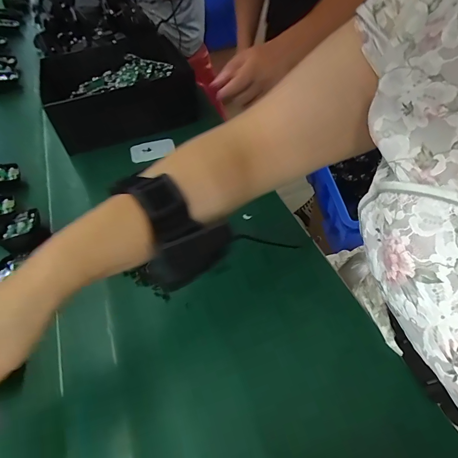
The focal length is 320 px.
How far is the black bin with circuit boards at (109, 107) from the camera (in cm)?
58.5
